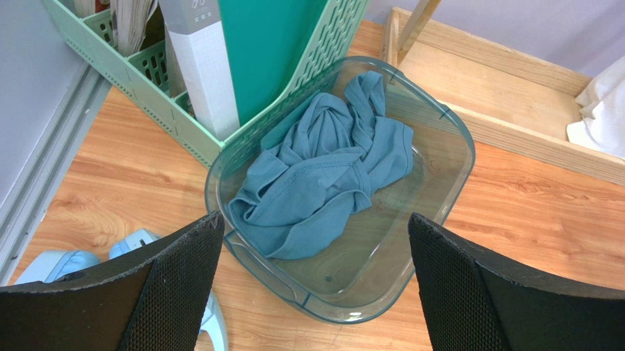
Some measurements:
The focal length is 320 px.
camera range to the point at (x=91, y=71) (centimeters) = 47
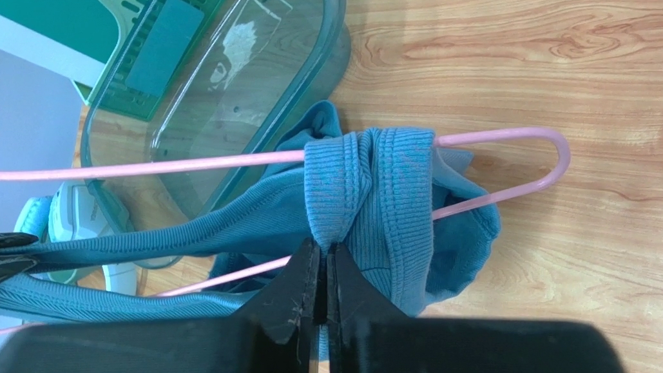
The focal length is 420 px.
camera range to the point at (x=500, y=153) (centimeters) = 35
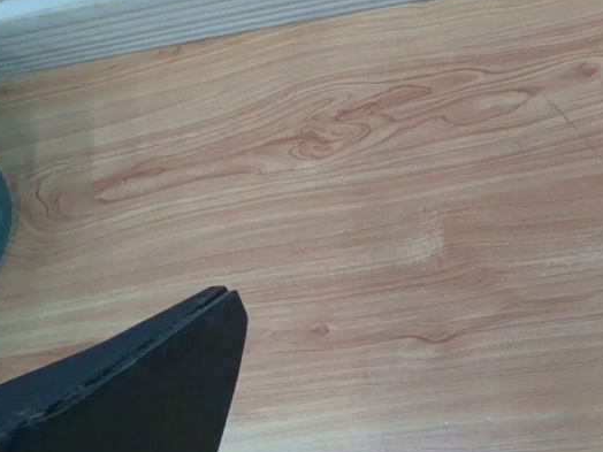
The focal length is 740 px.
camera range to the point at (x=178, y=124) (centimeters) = 45
